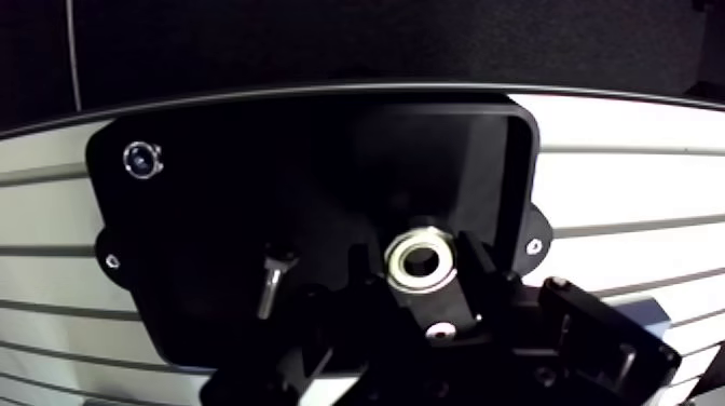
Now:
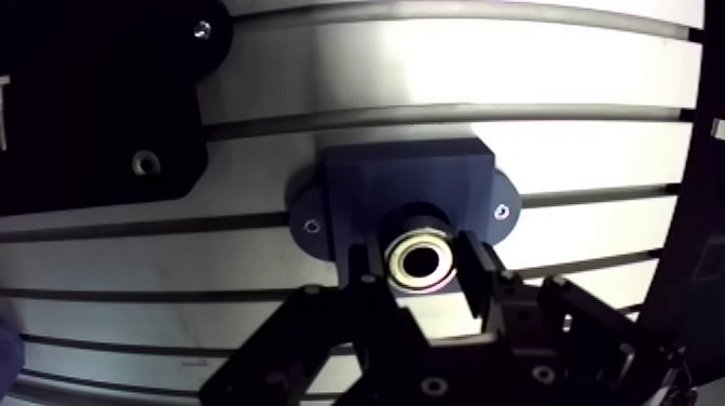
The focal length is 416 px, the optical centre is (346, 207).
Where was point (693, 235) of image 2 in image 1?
out of view
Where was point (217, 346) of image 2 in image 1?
out of view
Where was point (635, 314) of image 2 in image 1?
[696, 380]
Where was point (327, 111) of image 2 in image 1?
hidden
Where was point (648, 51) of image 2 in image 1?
out of view
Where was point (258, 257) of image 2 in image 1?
hidden
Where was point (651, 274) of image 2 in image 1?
[712, 355]
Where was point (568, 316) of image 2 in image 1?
on the gripper
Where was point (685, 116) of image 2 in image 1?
out of view
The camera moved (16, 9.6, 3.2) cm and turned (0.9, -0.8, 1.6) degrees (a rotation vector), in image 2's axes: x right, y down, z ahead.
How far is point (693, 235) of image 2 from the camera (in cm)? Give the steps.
Match in image 1: out of view, so can't triangulate
Estimated depth ≈ 22.0 cm
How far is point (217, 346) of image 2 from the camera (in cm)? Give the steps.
Match in image 1: out of view, so can't triangulate
Estimated depth ≈ 25.8 cm
